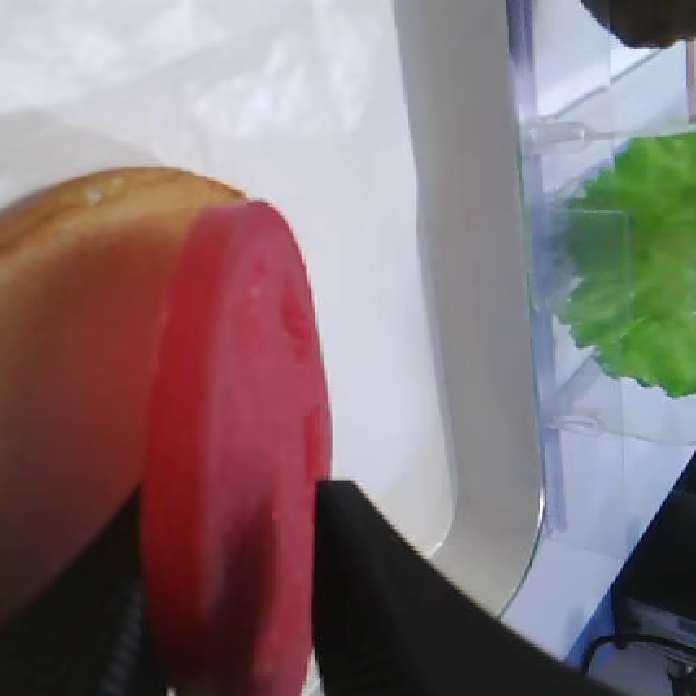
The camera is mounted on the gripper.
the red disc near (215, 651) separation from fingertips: 3.5 centimetres
